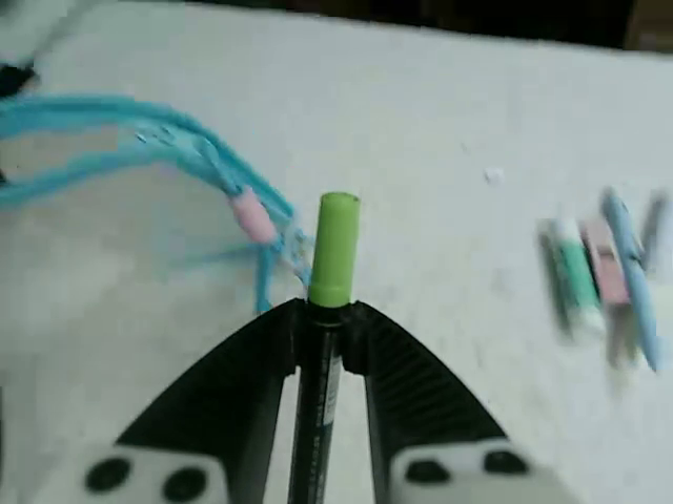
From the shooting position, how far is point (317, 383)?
0.133 m

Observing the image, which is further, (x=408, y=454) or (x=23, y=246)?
(x=23, y=246)

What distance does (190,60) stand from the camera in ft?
1.661

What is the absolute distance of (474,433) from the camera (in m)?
0.086

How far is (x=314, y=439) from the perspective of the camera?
139 millimetres

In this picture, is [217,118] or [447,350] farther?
[217,118]

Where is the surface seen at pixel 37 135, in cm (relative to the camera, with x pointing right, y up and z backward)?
(-31.5, 11.9, -48.4)

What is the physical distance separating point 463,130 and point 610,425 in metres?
0.251

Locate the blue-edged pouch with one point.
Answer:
(159, 156)

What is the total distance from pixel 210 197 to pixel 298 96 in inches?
5.29

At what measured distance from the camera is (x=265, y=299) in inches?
13.80

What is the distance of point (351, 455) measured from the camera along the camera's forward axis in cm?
29.2

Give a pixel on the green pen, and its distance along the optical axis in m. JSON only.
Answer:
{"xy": [337, 243], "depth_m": 0.124}

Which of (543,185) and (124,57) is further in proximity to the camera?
(124,57)

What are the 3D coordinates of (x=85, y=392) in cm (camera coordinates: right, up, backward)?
(-18.7, -10.0, -34.1)

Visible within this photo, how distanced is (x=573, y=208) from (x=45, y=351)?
41.5cm

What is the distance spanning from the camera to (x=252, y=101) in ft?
1.520

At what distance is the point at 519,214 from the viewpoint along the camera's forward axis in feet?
1.190

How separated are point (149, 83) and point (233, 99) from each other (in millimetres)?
102
